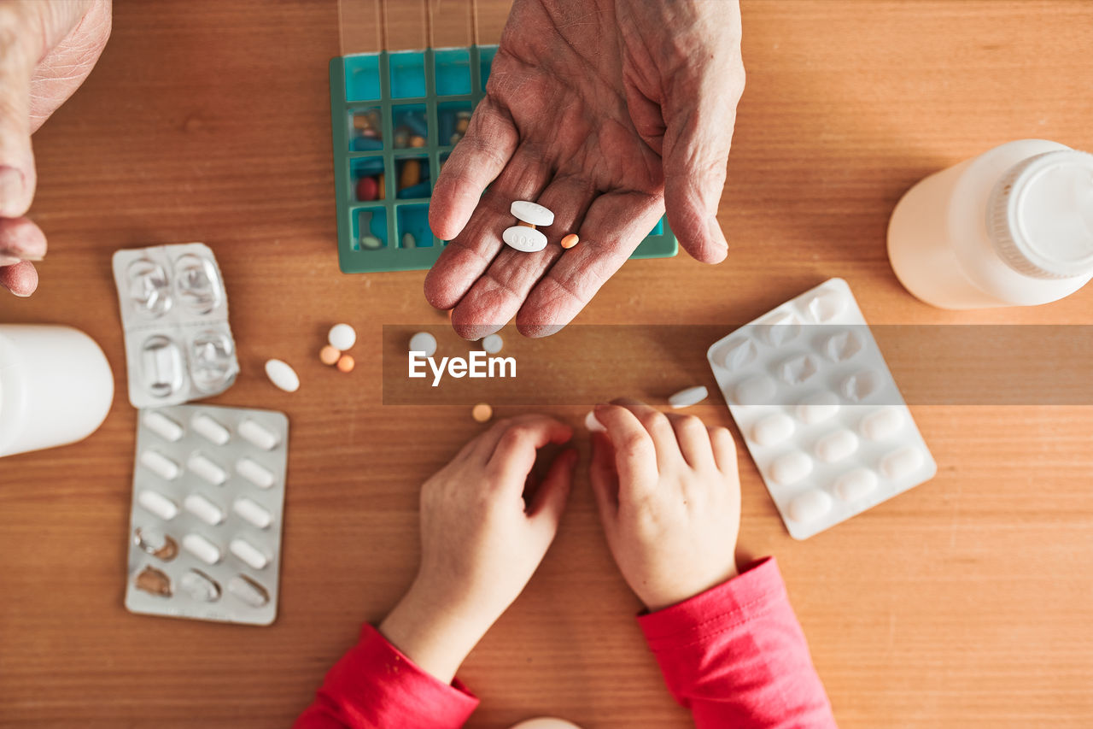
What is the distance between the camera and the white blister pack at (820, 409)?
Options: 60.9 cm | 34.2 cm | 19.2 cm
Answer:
34.2 cm
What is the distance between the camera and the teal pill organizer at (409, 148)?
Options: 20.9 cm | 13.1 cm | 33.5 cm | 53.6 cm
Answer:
33.5 cm
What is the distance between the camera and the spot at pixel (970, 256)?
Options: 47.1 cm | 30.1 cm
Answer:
30.1 cm
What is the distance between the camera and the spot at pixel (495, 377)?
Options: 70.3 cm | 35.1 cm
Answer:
35.1 cm
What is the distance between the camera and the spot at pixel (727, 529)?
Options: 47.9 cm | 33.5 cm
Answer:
33.5 cm
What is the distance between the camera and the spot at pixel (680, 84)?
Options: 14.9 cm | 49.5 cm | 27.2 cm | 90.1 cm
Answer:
27.2 cm
